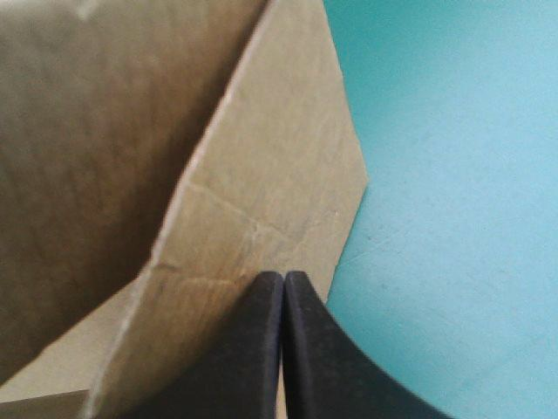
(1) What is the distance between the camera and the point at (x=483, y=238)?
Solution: 0.239 meters
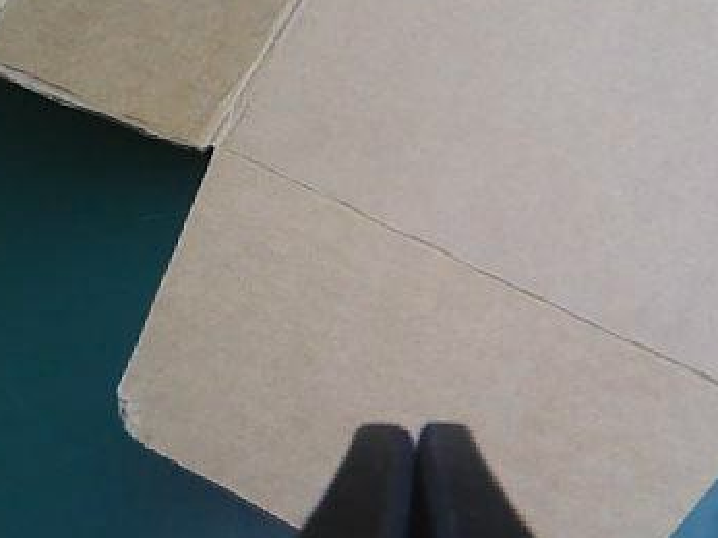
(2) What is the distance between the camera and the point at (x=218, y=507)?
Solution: 0.292 meters
